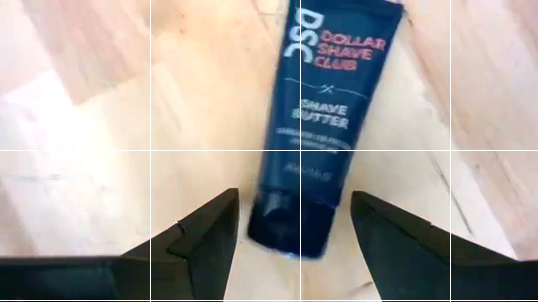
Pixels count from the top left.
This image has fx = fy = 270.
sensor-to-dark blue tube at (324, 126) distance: 0.09 meters
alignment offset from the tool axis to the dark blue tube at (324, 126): right by 0.01 meters; up by 0.03 meters
